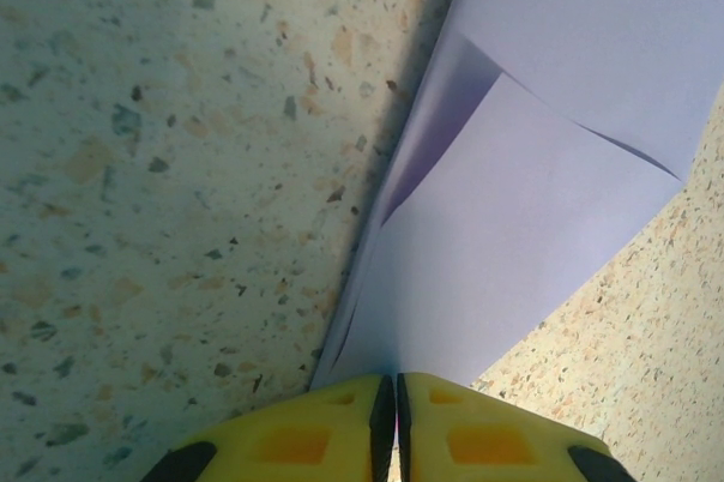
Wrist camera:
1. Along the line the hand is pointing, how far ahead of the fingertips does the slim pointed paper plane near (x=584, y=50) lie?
Approximately 0.037 m.
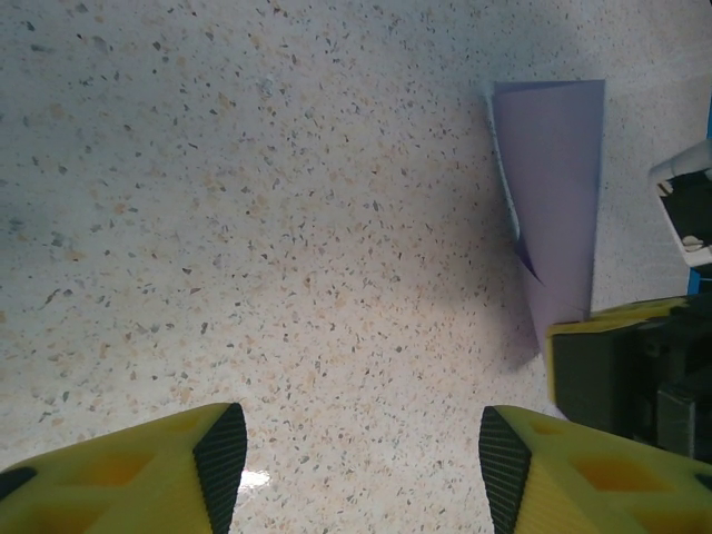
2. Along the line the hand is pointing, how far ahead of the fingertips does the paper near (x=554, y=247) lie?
Approximately 0.143 m.
